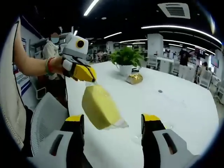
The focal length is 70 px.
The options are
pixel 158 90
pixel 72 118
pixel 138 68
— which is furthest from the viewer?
pixel 138 68

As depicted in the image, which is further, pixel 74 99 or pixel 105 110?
pixel 74 99

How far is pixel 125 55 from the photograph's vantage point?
0.708 meters

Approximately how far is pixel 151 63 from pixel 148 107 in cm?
328.8

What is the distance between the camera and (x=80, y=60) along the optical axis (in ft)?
0.660

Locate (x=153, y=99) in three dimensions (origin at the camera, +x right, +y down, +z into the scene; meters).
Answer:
(0.260, 0.109, 0.413)

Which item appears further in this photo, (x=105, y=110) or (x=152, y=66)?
(x=152, y=66)

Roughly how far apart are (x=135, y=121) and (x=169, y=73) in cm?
319.8

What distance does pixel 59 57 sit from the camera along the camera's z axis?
0.610ft

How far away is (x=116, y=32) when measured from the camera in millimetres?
4535

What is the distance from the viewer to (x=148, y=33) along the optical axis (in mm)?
3997

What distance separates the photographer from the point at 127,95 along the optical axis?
48.9 cm

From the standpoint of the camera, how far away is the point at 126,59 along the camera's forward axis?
0.699m

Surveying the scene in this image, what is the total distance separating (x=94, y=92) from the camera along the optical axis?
129mm

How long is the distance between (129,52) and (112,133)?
70.3 cm

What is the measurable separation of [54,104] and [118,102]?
0.370 m

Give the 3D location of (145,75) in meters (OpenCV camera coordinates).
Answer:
(0.387, -0.085, 0.815)
